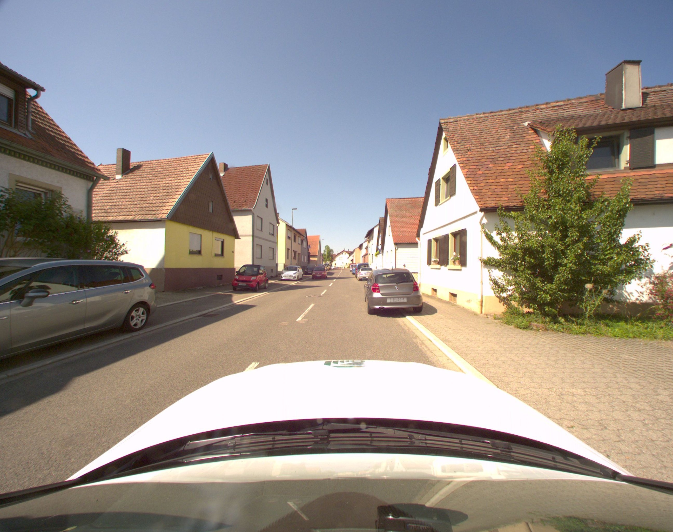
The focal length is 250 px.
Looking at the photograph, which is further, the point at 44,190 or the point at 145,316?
the point at 44,190

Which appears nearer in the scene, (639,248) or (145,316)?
(145,316)

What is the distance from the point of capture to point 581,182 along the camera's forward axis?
722 cm

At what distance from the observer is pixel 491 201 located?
24.4 feet

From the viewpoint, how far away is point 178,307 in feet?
29.8

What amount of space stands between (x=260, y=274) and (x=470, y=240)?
452 inches

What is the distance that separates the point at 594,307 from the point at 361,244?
2472 inches

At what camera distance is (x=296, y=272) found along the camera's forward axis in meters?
24.7

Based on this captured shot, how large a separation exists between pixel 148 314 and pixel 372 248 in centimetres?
3759

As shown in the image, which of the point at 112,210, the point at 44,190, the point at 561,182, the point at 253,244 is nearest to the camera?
the point at 561,182

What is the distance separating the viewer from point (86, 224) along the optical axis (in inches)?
327

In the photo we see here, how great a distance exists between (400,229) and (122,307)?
19.5 meters

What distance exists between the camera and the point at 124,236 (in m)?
12.9

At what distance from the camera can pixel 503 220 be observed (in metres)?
7.42

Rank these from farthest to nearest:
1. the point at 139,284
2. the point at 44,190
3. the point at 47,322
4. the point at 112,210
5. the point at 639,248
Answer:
1. the point at 112,210
2. the point at 44,190
3. the point at 639,248
4. the point at 139,284
5. the point at 47,322

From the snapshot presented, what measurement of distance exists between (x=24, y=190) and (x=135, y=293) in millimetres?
5488

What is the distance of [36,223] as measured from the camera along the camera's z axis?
240 inches

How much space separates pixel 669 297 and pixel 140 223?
62.0ft

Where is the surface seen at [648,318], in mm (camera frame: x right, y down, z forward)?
(7263, 1249, 5943)

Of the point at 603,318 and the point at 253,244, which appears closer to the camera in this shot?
the point at 603,318

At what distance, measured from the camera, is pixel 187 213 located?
13953 millimetres

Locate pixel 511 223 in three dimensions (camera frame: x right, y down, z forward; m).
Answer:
(4.90, -1.16, 7.26)

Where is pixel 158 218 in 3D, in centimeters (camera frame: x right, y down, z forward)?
(-882, -217, 1215)
